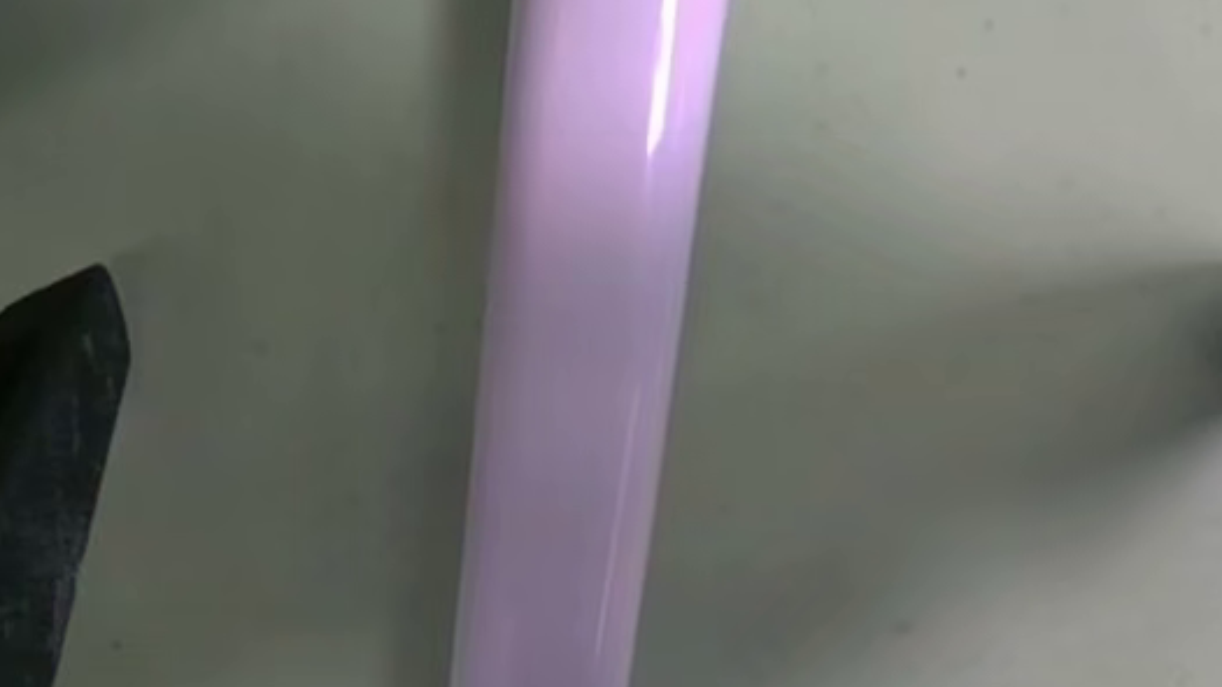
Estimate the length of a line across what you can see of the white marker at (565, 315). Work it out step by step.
Physical size ≈ 1.6 cm
Edge pixels: (487, 307), (679, 327)
Apparent size = √((679 - 487)² + (327 - 307)²) = 193 px
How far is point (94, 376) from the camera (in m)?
0.118
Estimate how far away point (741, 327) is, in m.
0.131
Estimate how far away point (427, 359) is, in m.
0.132
